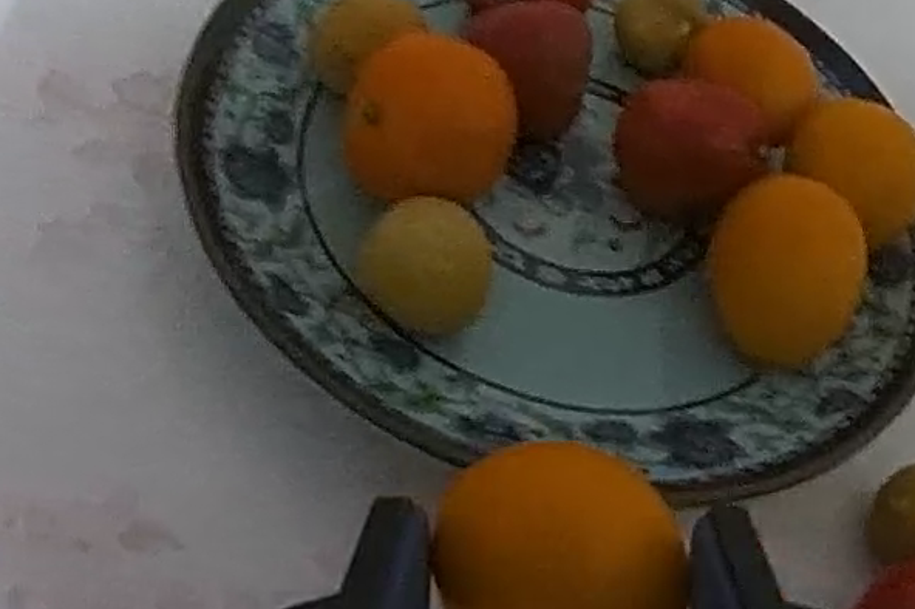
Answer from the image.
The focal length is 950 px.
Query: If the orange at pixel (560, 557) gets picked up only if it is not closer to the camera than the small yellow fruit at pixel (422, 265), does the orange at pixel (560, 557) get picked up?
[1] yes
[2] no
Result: 2
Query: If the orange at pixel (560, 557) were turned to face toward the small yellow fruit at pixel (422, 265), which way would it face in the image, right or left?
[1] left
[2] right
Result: 1
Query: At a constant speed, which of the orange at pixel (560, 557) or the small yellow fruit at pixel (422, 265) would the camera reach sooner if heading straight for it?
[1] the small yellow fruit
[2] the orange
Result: 2
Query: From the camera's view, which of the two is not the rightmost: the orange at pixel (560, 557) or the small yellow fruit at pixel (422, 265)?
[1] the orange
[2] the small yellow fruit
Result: 2
